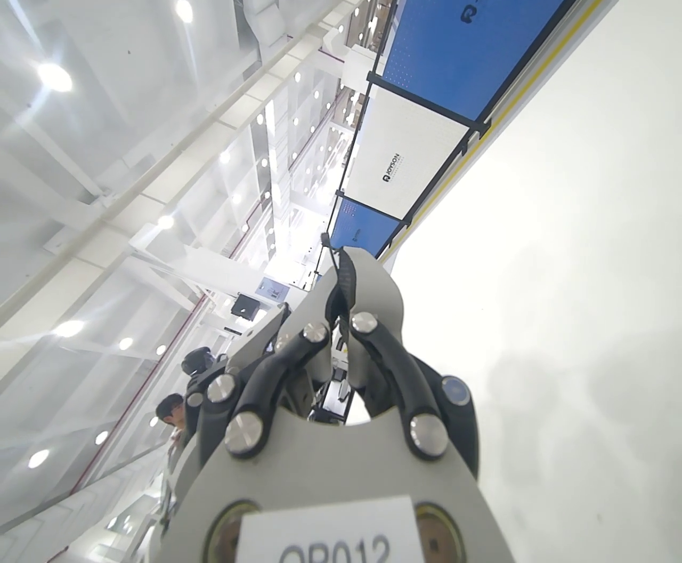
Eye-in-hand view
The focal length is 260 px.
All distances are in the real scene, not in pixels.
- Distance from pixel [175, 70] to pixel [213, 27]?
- roughly 125.2cm
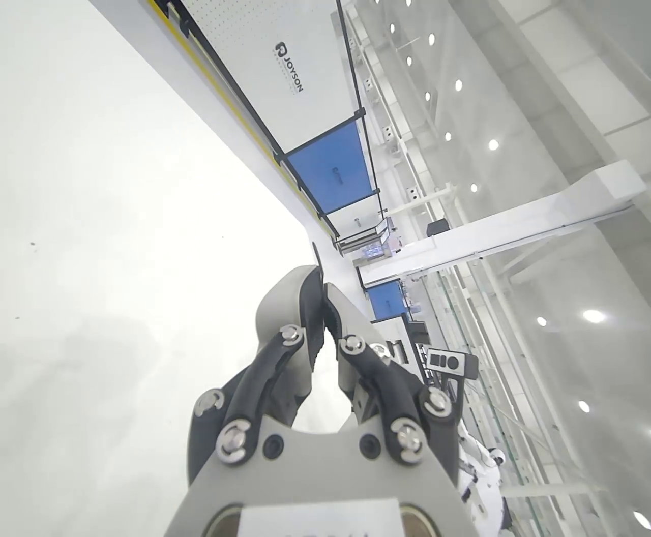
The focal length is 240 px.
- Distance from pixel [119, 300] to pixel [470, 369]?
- roughly 41.0cm
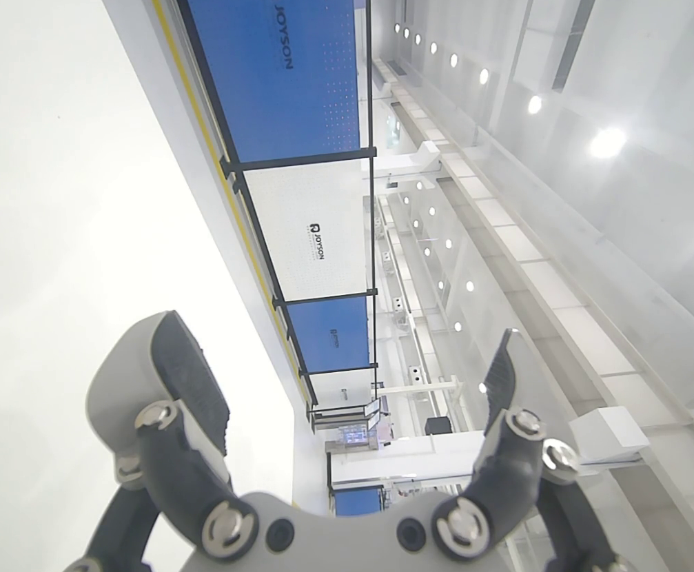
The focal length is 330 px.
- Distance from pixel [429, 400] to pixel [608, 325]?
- roughly 286.1cm
